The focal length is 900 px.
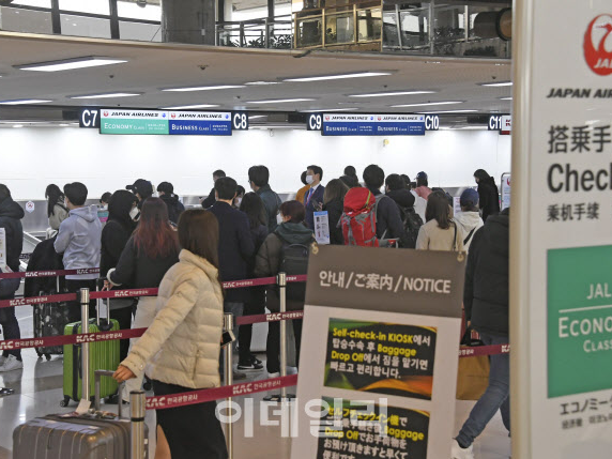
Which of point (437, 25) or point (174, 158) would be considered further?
point (174, 158)

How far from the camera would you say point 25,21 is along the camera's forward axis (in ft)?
28.0

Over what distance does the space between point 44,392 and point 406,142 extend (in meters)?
22.1

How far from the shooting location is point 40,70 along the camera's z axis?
11535 mm

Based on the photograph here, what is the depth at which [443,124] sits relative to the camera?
84.8 feet

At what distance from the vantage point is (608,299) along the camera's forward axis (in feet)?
7.19

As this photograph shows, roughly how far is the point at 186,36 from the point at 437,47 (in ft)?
11.3

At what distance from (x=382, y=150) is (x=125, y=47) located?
20.1 metres

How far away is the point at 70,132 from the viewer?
2306cm

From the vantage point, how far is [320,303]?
333cm

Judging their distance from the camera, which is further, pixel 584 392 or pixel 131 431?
pixel 131 431

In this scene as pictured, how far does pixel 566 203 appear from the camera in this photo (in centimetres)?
211

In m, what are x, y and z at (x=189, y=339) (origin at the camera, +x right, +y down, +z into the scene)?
(-0.64, 0.61, 5.00)

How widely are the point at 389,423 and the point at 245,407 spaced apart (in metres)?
4.73

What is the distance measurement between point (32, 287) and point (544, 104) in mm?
8786

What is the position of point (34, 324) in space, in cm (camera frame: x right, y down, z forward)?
(-303, 106, 1005)

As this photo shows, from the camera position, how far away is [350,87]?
610 inches

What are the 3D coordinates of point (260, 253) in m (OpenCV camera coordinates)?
(-0.43, 0.22, 8.59)

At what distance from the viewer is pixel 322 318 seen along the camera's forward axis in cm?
332

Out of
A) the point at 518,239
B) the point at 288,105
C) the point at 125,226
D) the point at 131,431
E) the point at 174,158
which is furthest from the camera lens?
the point at 174,158

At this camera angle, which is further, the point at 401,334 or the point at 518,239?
the point at 401,334

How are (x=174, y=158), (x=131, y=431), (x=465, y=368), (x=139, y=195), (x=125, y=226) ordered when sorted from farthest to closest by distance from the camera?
(x=174, y=158)
(x=139, y=195)
(x=125, y=226)
(x=465, y=368)
(x=131, y=431)

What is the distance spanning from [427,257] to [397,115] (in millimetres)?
20676
